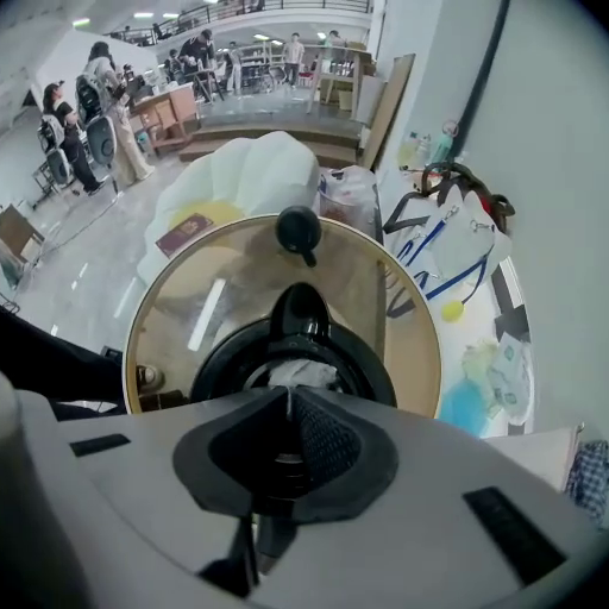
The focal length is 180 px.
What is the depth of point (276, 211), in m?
0.56
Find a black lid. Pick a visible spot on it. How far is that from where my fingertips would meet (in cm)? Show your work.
Where the fingertips would meet: at (279, 384), depth ≈ 10.7 cm
Black lid: at (297, 230), depth ≈ 32.5 cm
Forward = object depth − fingertip depth = 32.5 − 10.7 = 21.8 cm
Right of the fingertips ≈ 2.1 cm
Down from the fingertips ≈ -18.4 cm
Distance = √(forward² + right² + down²) = √(21.8² + 2.1² + (-18.4)²) = 28.6 cm
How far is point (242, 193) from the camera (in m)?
0.78
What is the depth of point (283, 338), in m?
0.11
